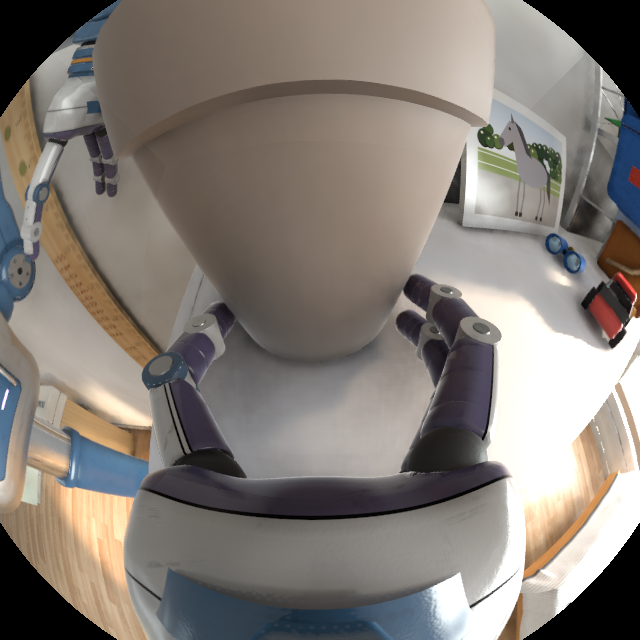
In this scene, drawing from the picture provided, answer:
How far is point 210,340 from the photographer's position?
0.099 m

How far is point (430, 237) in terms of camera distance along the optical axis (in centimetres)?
22.8

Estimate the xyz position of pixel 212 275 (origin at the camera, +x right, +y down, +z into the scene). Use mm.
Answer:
(-43, -18, 84)

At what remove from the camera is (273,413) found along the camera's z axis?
0.115 meters

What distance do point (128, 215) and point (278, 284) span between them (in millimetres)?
383

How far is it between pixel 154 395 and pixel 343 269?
7.8cm

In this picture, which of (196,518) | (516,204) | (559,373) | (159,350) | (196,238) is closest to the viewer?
(196,518)

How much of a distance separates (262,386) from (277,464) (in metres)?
0.046

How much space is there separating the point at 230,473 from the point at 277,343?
0.079 m

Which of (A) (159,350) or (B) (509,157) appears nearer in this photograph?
(B) (509,157)

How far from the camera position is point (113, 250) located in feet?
0.935

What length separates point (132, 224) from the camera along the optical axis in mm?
266

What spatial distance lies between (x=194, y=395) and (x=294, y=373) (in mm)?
70

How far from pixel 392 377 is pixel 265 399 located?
0.074m

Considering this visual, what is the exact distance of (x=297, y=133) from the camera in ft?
0.112

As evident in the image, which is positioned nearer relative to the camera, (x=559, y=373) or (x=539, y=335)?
(x=559, y=373)

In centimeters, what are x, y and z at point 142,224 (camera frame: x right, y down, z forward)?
(-29.2, -15.7, 27.3)

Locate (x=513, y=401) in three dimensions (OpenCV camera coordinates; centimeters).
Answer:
(12.5, 5.3, 10.3)

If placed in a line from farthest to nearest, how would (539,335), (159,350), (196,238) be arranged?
(159,350) > (539,335) > (196,238)

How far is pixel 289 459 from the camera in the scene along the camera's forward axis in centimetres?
9.8

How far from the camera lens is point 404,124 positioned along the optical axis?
3.4 centimetres

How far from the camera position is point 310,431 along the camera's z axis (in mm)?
108

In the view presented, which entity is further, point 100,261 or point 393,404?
point 100,261
